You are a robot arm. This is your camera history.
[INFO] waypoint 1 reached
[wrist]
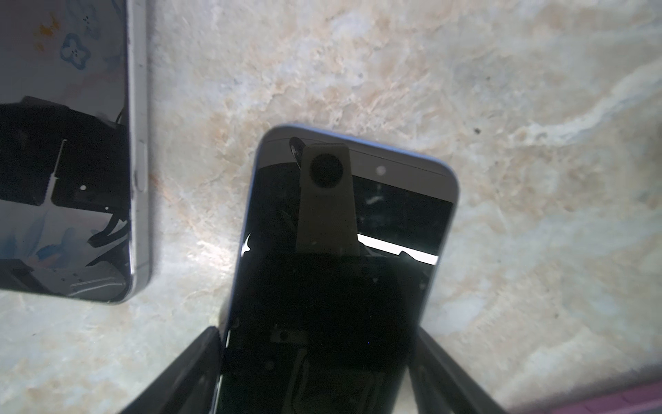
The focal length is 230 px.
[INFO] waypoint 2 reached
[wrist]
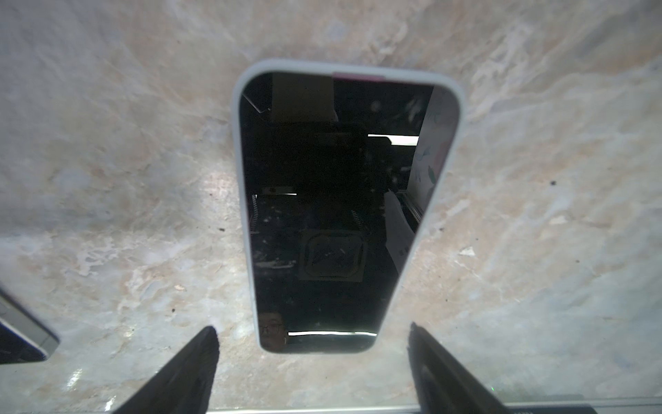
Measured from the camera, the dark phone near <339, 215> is 105 millimeters away.
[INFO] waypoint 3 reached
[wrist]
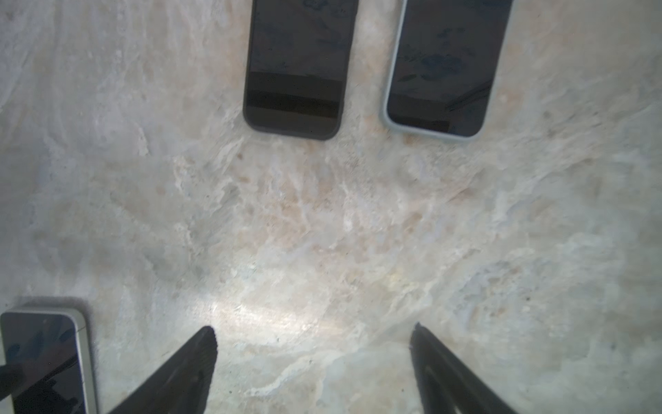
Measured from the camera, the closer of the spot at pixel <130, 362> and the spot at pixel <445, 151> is the spot at pixel <445, 151>.
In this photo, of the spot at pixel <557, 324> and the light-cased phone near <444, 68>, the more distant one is the spot at pixel <557, 324>.
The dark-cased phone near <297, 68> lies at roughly 168 millimeters from the camera.
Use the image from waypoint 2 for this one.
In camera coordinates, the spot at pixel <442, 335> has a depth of 162 millimeters.
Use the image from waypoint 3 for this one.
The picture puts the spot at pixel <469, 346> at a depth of 191 millimeters.
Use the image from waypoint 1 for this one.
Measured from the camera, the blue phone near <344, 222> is 81 millimeters away.
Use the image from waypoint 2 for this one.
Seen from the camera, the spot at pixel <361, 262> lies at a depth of 121 millimeters.
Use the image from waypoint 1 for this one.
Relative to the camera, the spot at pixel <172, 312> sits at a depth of 98 millimeters.
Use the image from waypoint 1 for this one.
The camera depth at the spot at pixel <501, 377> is 98 millimeters.
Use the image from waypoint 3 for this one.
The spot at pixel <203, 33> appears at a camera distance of 177 millimeters.
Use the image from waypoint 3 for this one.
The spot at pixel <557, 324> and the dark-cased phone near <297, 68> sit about 277 millimeters from each other.
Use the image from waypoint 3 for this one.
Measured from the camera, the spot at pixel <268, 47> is 167 millimeters away.
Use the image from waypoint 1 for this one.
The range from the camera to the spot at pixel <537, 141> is 86 millimeters.
